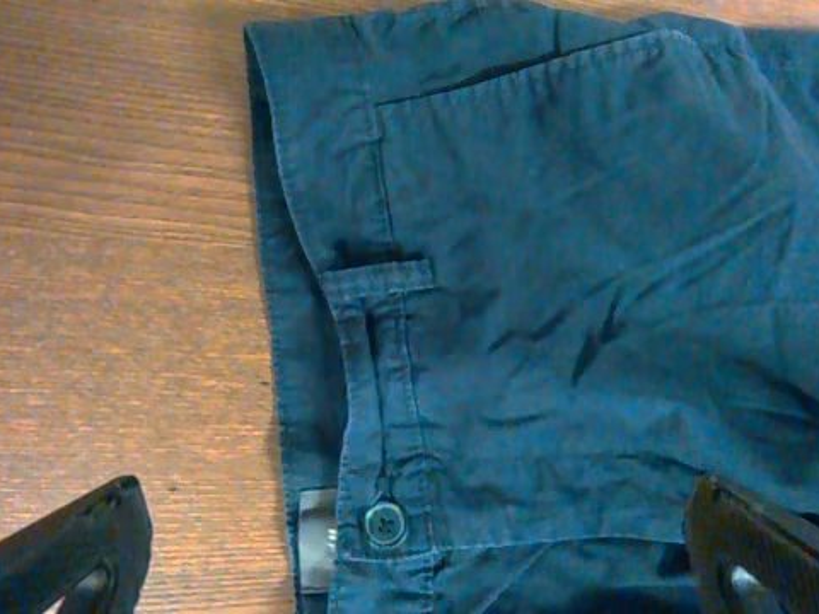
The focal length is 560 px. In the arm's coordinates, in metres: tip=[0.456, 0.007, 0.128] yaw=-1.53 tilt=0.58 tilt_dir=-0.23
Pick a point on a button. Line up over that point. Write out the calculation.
Button: pixel (383, 519)
Spot straight below the gripper: (364, 428)
Error right in the picture ≈ 0.008 m
Error up in the picture ≈ -0.034 m
Picture right, in the arm's axes = (cos(yaw), sin(yaw)) = (cos(-1.53), sin(-1.53)) = (0.041, -0.999)
Picture up, in the arm's axes = (-sin(yaw), cos(yaw)) = (0.999, 0.041)
Move = error right · picture right + error up · picture up = 0.008 · (0.041, -0.999) + (-0.034) · (0.999, 0.041) = (-0.034, -0.009) m
New position = tip + move = (0.456, 0.007) + (-0.034, -0.009) = (0.422, -0.002) m
Length of the move = √((-0.034)² + (-0.009)²) = 0.035 m
Already lined up (within 0.02 m)? 0.035 ≥ 0.02, so no
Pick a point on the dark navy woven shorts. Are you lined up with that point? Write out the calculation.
Dark navy woven shorts: pixel (611, 222)
Spot straight below the gripper: (364, 428)
Error right in the picture ≈ 0.107 m
Error up in the picture ≈ 0.087 m
Picture right, in the arm's axes = (cos(yaw), sin(yaw)) = (cos(-1.53), sin(-1.53)) = (0.041, -0.999)
Picture up, in the arm's axes = (-sin(yaw), cos(yaw)) = (0.999, 0.041)
Move = error right · picture right + error up · picture up = 0.107 · (0.041, -0.999) + 0.087 · (0.999, 0.041) = (0.091, -0.103) m
New position = tip + move = (0.456, 0.007) + (0.091, -0.103) = (0.547, -0.096) m
Length of the move = √(0.091² + (-0.103)²) = 0.137 m
Lined up (within 0.02 m)? 0.137 ≥ 0.02, so no
